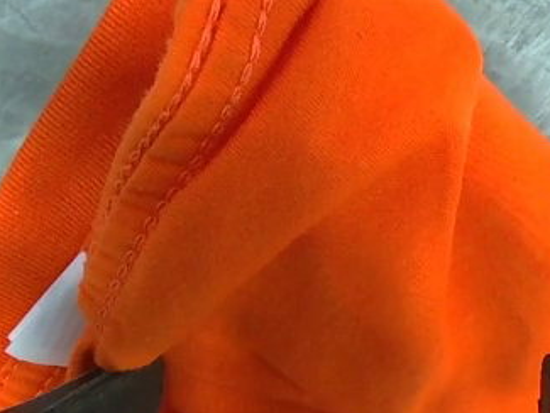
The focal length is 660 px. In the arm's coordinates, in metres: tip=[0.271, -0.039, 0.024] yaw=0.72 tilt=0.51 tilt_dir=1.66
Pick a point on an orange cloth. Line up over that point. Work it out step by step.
Orange cloth: pixel (351, 251)
Going straight down, the gripper lands at: (345, 363)
Offset right in the image: about 0.001 m
Offset up in the image: about 0.028 m
Image right, in the arm's axes = (cos(yaw), sin(yaw)) = (cos(0.72), sin(0.72)) = (0.752, 0.659)
Image up, in the arm's axes = (-sin(yaw), cos(yaw)) = (-0.659, 0.752)
Move = offset right * image right + offset up * image up = 0.001 * (0.752, 0.659) + 0.028 * (-0.659, 0.752) = (-0.018, 0.022) m
New position = tip + move = (0.271, -0.039) + (-0.018, 0.022) = (0.253, -0.017) m
Length of the move = sqrt((-0.018)^2 + 0.022^2) = 0.028 m
Lined up to begin with (within 0.02 m)? 0.028 >= 0.02, so no
